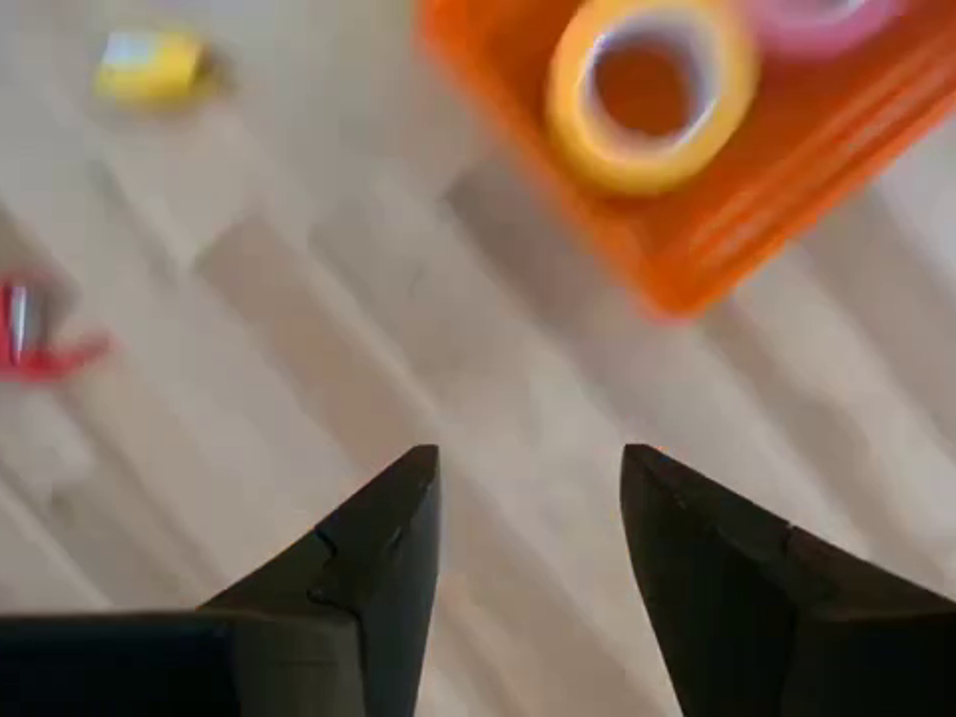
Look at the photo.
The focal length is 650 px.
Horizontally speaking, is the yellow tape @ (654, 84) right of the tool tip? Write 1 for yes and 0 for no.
1
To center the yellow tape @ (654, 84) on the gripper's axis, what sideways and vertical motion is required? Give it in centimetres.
4.8 cm right, 6.6 cm up
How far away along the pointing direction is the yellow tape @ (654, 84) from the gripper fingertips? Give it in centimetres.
about 13.9 cm
